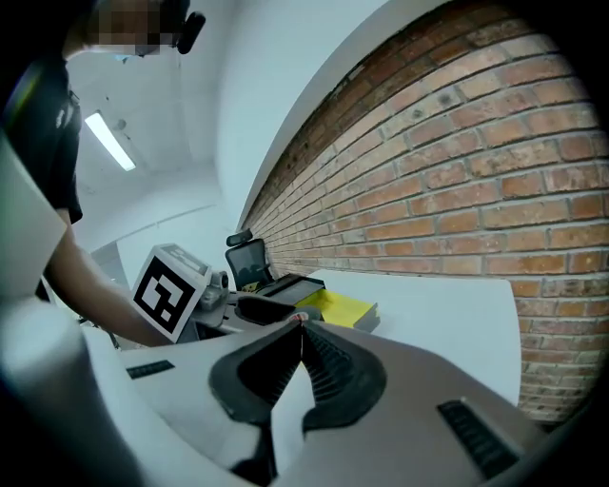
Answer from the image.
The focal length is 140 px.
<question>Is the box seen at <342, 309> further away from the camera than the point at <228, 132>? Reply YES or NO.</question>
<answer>NO.</answer>
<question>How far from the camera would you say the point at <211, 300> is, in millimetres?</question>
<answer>About 126 millimetres.</answer>
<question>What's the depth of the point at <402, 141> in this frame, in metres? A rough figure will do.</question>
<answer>About 0.29 metres.</answer>
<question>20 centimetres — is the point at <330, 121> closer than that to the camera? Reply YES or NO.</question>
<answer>NO.</answer>
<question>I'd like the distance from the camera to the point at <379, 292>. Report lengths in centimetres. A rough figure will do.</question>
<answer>About 40 centimetres.</answer>
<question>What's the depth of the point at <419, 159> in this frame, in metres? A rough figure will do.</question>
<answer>About 0.28 metres.</answer>
